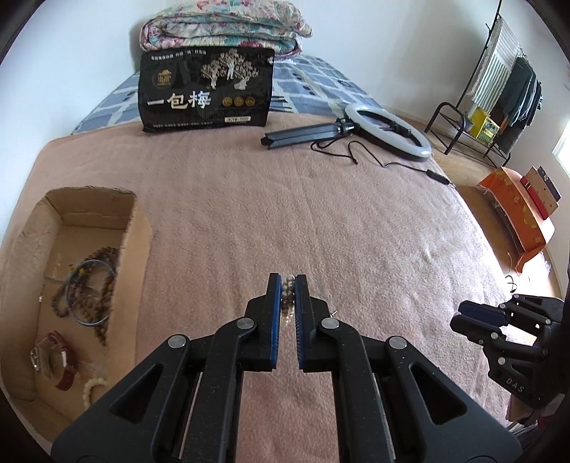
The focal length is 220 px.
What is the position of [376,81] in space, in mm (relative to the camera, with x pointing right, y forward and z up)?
(707, 1348, 1126)

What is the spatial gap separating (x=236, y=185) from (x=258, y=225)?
6.9cm

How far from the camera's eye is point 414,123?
160.3 cm

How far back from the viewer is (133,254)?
154 millimetres

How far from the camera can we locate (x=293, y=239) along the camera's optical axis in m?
0.245

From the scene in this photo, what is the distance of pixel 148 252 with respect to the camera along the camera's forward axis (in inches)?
7.63

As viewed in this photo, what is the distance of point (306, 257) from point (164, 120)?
1.047ft

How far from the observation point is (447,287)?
24.1cm

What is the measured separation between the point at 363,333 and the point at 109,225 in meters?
0.301

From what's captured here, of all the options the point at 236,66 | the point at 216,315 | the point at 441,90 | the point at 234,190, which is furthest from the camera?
the point at 441,90

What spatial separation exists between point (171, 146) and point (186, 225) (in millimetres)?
165

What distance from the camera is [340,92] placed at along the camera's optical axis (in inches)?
26.67

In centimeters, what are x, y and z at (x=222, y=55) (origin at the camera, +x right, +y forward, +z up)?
(-10.3, 26.8, 27.6)

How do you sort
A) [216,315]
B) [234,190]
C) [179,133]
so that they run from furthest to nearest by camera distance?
[179,133] → [234,190] → [216,315]

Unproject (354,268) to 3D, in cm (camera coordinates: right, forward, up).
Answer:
(7.8, 23.7, -4.9)

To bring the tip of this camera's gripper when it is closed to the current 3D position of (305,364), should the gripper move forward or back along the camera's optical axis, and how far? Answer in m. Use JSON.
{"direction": "back", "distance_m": 0.064}

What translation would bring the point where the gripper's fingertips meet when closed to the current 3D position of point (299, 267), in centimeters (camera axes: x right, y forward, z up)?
(1.4, 9.6, -0.9)

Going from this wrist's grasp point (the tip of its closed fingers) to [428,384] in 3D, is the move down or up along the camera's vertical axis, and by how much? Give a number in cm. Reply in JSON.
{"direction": "down", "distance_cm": 1.7}

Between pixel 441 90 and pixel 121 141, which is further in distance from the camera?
pixel 441 90

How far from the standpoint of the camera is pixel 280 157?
33.1cm

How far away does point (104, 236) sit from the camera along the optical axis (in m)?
0.189

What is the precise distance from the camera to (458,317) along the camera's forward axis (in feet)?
0.447

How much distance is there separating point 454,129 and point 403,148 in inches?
85.91

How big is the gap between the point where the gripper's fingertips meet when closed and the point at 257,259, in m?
0.096

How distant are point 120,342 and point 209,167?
246 millimetres

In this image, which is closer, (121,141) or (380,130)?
(121,141)
